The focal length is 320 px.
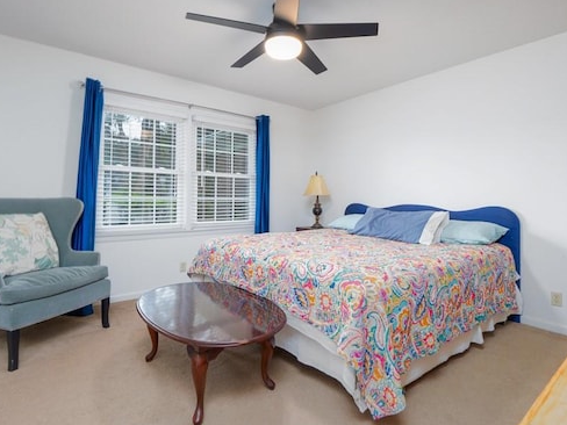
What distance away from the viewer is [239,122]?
13.7 ft

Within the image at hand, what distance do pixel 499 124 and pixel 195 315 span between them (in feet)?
10.00

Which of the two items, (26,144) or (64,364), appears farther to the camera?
(26,144)

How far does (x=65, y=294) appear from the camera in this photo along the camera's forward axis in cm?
245

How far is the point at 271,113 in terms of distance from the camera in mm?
4451

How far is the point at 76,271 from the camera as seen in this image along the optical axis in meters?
2.62

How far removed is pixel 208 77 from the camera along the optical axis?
3612 mm

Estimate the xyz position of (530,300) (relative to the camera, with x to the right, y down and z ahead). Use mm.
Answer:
(2157, 757, 2715)

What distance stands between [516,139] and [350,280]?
2287mm

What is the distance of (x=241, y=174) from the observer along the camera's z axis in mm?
4339

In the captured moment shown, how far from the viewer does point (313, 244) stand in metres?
2.66

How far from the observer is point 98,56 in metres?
3.17

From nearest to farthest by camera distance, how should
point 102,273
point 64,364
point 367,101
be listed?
point 64,364, point 102,273, point 367,101

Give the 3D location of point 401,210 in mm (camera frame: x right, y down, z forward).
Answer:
(1361, -30, 3580)

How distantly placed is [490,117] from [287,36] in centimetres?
220

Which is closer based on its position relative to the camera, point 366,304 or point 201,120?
point 366,304

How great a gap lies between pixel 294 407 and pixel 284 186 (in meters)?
3.24

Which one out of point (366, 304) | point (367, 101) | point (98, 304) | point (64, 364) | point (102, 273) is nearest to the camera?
point (366, 304)

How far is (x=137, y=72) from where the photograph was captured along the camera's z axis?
135 inches

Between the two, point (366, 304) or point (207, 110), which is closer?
point (366, 304)

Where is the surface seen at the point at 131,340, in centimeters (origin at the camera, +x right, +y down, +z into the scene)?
(-113, 95, 253)

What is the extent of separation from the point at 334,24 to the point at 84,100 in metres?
2.58

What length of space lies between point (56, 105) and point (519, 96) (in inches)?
169
